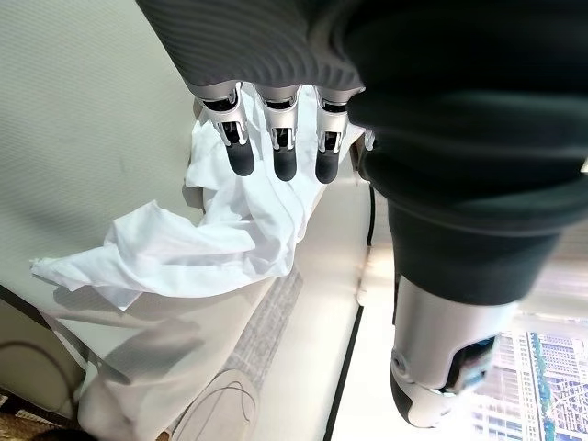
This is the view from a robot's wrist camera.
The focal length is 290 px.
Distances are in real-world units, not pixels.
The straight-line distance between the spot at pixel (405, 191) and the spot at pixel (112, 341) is 38.7 centimetres.
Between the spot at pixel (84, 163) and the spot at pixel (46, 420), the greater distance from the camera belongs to the spot at pixel (46, 420).
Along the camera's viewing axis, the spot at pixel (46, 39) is 19.5 centimetres out.
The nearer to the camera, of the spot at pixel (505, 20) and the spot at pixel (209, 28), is the spot at pixel (505, 20).
